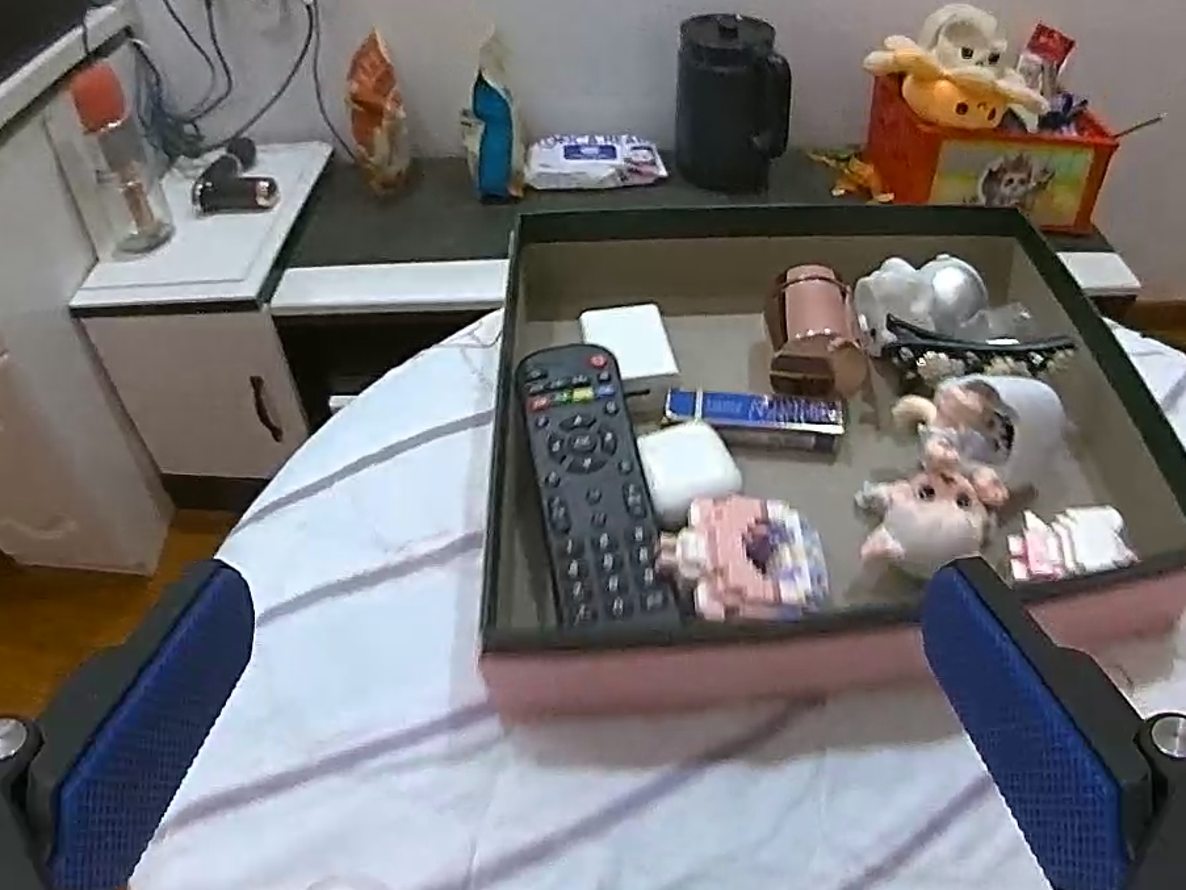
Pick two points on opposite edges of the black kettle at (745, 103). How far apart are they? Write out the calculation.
Real size ≈ 15.3 cm
Opposite edges: (677, 100), (790, 105)
Size in pixels = sqrt((790 - 677)^2 + (105 - 100)^2) = 113 px
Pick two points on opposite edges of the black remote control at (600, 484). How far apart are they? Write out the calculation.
Real size ≈ 4.1 cm
Opposite edges: (539, 496), (643, 477)
Size in pixels = sqrt((643 - 539)^2 + (496 - 477)^2) = 106 px
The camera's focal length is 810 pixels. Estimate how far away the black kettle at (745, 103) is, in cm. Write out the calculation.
Depth = focal length * real size / size in pixels = 810 * 15.3 / 113 = 109.7 cm
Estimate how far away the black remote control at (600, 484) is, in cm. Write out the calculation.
Depth = focal length * real size / size in pixels = 810 * 4.1 / 106 = 31.3 cm
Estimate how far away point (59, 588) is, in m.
1.084
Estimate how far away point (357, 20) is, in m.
1.093
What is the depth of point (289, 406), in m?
1.054
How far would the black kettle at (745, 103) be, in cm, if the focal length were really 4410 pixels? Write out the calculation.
Depth = focal length * real size / size in pixels = 4410 * 15.3 / 113 = 597.1 cm
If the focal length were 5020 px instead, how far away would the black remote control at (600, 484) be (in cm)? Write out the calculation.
Depth = focal length * real size / size in pixels = 5020 * 4.1 / 106 = 194.2 cm
